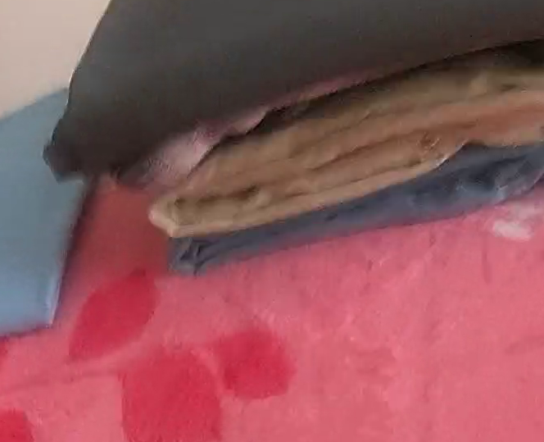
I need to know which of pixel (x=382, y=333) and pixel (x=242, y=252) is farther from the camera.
pixel (x=242, y=252)
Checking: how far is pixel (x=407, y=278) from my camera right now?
23.2cm
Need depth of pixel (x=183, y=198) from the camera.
24.5cm
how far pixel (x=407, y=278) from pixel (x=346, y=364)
4.4cm
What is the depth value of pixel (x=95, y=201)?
34.7cm
